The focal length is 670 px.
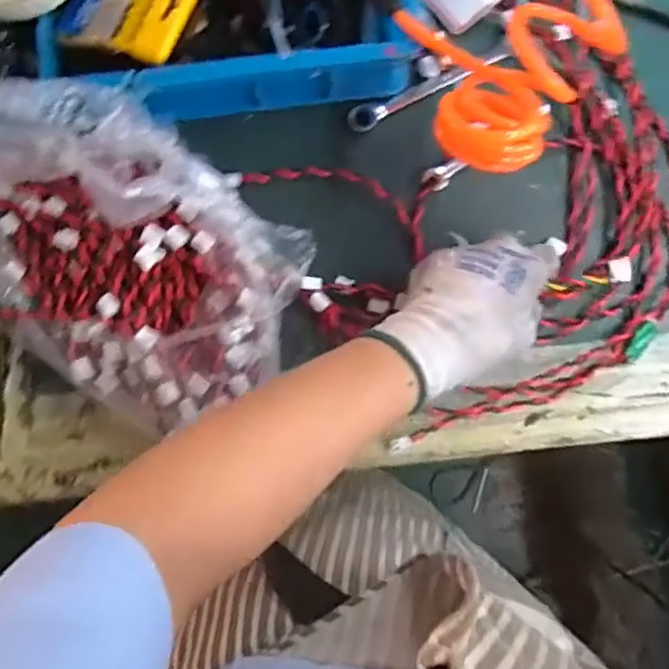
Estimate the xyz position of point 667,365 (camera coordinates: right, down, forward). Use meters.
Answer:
(0.244, 0.019, 0.512)

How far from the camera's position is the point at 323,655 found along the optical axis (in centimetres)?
36.0

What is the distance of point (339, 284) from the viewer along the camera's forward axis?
50.5cm

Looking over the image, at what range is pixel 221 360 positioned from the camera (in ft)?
1.59

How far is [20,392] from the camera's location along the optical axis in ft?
1.71

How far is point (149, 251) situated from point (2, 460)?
196 mm

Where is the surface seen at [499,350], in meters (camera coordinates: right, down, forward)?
(0.099, 0.007, 0.414)

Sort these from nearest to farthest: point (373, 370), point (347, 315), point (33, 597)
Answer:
point (33, 597)
point (373, 370)
point (347, 315)

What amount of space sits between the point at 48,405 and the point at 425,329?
295 millimetres

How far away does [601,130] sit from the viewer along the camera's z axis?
0.51m

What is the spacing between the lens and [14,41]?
1.602ft

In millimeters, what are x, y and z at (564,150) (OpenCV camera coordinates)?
(180, -145, 513)

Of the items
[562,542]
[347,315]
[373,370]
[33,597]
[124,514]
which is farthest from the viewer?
[562,542]

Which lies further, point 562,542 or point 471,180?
point 562,542

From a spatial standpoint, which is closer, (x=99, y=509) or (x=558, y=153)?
(x=99, y=509)

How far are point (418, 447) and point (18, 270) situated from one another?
0.33 metres

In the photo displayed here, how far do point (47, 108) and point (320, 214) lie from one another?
217 millimetres

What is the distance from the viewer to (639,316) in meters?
0.51

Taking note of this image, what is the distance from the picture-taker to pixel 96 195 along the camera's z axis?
0.40m

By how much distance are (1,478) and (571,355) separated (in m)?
0.43

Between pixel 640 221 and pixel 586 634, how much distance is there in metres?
0.98

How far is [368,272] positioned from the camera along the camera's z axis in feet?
1.75

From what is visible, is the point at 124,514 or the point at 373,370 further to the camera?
the point at 373,370
